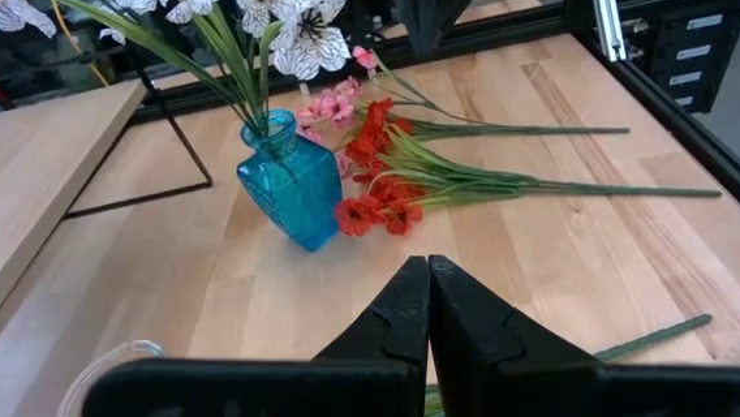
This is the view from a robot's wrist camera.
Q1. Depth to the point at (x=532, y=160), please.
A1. ~435 millimetres

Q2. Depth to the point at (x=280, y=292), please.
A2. ~382 millimetres

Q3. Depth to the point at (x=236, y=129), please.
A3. ~624 millimetres

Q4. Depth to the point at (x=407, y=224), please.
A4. ~396 millimetres

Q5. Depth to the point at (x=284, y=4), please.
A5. ~248 millimetres

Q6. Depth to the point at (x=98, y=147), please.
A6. ~347 millimetres

